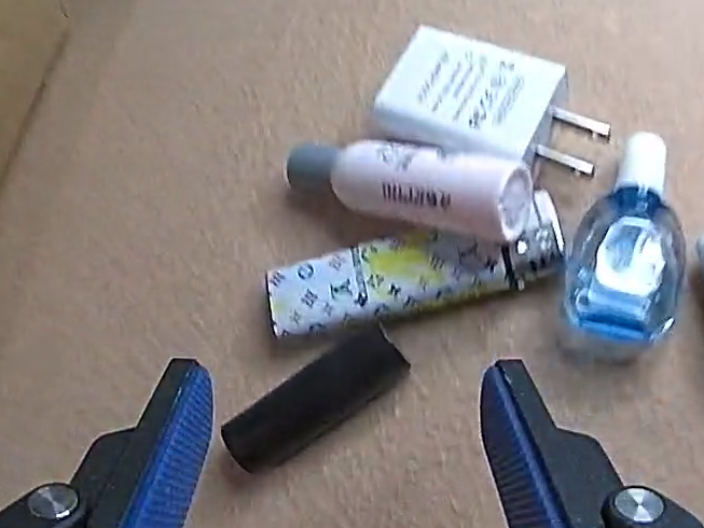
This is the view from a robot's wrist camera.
1. Suppose the image were accidentally flipped horizontally. Would the white tube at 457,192 then show up to the left or right of the grey cap at 307,163?
left
2. If this photo were flipped vertically, which side of the grey cap at 307,163 would the white tube appear on, right or left?
right
